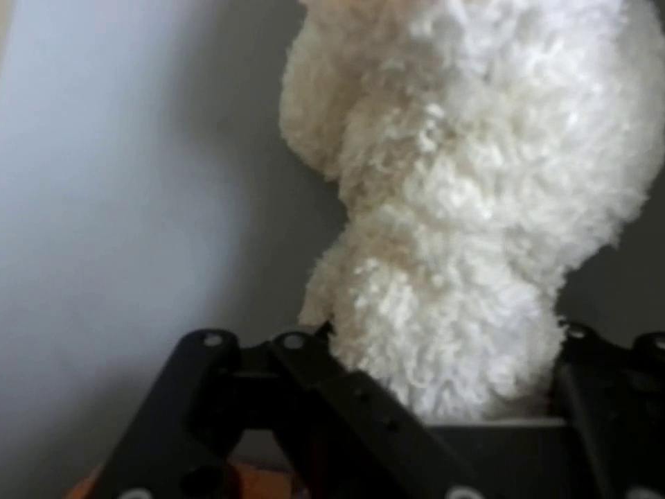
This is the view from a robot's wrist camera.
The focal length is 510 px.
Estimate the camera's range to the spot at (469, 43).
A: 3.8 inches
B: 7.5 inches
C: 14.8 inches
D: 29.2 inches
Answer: A: 3.8 inches
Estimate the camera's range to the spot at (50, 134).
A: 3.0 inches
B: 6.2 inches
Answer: B: 6.2 inches
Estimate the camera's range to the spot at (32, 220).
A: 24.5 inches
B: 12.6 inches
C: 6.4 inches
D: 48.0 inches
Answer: C: 6.4 inches
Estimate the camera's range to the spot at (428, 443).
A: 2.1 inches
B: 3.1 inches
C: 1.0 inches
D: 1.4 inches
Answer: B: 3.1 inches
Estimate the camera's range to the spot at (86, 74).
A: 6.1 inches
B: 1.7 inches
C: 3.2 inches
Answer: A: 6.1 inches
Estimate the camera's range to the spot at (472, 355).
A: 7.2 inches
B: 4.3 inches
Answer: B: 4.3 inches
